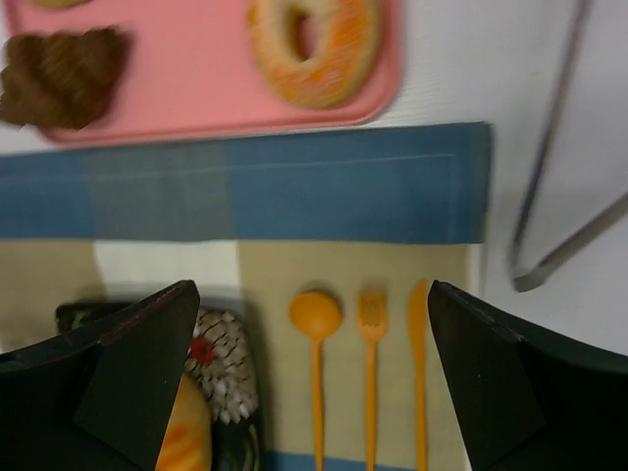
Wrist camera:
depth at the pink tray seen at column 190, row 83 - 28.9 cm
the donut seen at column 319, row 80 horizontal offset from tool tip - right by 0.4 cm
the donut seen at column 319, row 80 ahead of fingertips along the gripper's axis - 14.1 cm
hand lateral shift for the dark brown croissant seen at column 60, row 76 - left by 17.9 cm
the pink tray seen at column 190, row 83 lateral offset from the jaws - left by 9.1 cm
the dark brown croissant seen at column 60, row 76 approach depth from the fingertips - 17.9 cm
